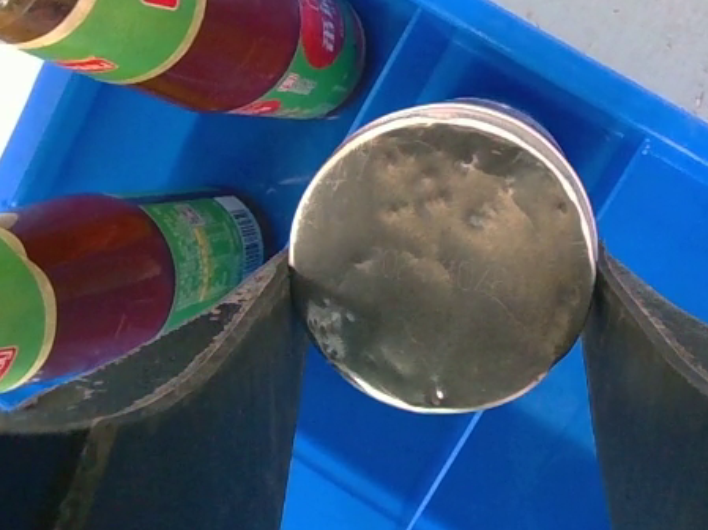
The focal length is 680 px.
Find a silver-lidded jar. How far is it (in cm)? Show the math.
Location: (445, 223)
Edges: (423, 107), (466, 410)
Size in pixels = √((466 − 423)² + (410 − 107)²) = 306 px
Physical size ≈ 5.8 cm
Distance = focal length × physical size ÷ size in pixels = 680 × 5.8 ÷ 306 = 12.9 cm
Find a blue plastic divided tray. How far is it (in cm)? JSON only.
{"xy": [469, 486], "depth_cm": 28.5}
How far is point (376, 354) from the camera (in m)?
0.128
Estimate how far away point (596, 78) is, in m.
0.186
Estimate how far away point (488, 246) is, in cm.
12.2
